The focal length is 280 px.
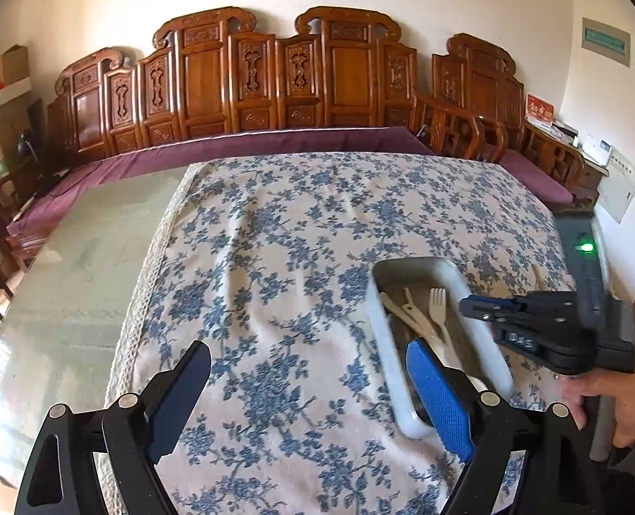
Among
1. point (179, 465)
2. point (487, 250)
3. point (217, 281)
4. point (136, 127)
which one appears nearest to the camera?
point (179, 465)

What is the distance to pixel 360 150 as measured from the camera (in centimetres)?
101.2

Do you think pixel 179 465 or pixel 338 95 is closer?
pixel 179 465

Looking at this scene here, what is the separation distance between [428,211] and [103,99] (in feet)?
5.291

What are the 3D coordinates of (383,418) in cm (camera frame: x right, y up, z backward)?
(6.9, -16.3, -24.4)

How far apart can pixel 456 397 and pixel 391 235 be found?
1.318 ft

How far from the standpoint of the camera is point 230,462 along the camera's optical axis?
0.205 meters

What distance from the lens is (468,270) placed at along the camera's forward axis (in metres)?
0.407

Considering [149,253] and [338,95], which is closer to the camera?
[149,253]

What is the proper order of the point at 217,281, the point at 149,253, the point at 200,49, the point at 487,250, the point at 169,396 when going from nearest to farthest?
the point at 169,396 < the point at 217,281 < the point at 149,253 < the point at 487,250 < the point at 200,49

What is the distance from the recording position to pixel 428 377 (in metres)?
0.096

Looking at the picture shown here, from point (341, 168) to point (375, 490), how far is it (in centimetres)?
62.9

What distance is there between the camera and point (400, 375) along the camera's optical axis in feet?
0.769

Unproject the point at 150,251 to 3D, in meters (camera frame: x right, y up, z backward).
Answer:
(-0.285, 0.012, -0.416)

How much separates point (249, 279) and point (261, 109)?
109.1cm

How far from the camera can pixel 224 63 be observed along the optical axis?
1027 millimetres

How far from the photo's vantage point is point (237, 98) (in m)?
1.128

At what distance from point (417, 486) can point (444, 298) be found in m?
0.240

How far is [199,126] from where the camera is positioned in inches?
45.94

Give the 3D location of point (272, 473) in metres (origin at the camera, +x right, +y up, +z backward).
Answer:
(-0.041, -0.202, -0.201)

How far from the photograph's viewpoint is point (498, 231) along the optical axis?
0.492 m

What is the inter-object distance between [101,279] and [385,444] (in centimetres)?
48.0
